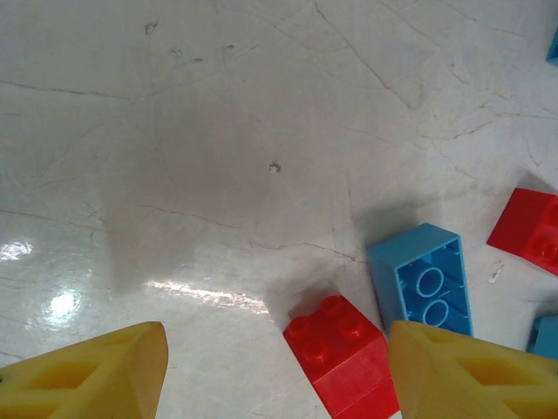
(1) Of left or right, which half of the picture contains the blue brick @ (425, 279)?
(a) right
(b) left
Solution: a
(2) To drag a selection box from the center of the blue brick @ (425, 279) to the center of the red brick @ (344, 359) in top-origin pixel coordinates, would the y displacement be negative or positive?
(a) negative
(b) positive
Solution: b
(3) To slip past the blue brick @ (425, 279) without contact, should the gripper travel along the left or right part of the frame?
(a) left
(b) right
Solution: a
